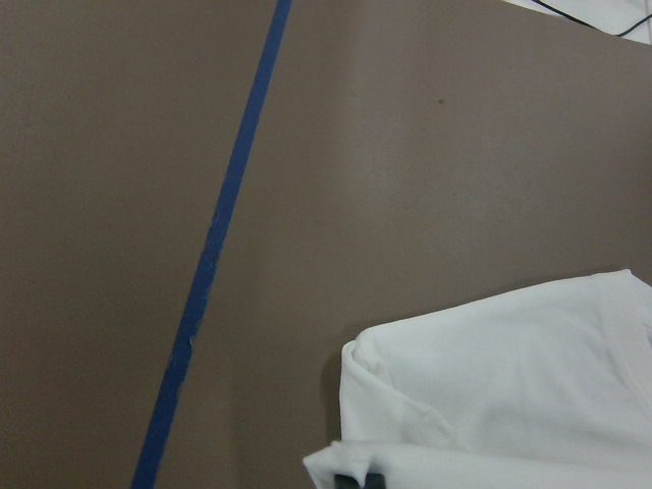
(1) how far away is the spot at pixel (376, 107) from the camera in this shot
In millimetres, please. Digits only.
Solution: 315
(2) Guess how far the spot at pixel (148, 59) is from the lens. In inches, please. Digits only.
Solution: 11.6
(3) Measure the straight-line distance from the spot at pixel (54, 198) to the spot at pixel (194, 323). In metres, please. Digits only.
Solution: 0.102
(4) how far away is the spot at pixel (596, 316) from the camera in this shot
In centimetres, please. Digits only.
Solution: 28.8
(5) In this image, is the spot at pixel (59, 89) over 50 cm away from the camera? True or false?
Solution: False.
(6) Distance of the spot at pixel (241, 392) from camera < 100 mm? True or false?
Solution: False.
